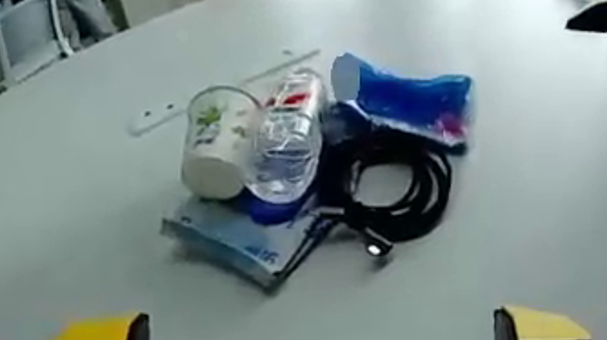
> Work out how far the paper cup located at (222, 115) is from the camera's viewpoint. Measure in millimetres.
The camera is 316 millimetres from the paper cup located at (222, 115).
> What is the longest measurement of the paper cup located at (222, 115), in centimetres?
9.8 centimetres.
